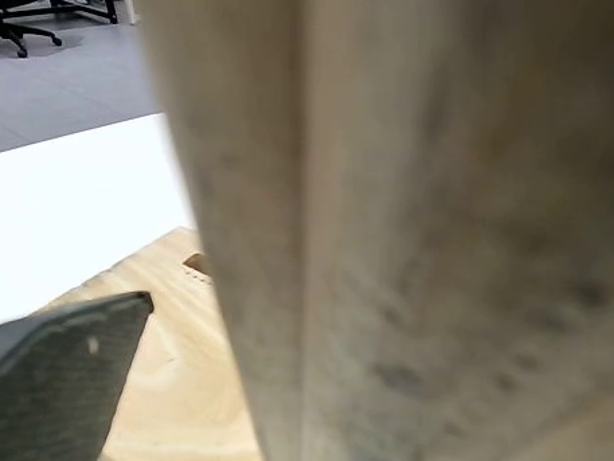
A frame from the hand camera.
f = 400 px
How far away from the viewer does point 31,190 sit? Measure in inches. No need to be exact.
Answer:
The camera is 15in from point 31,190.
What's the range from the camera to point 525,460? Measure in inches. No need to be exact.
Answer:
About 2in.
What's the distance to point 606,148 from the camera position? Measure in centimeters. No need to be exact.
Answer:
Somewhere near 4cm.
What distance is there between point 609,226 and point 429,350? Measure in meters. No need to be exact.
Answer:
Looks like 0.02m.
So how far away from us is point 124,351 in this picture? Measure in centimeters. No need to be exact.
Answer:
Estimated at 8cm.
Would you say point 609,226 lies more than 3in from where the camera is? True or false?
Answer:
false
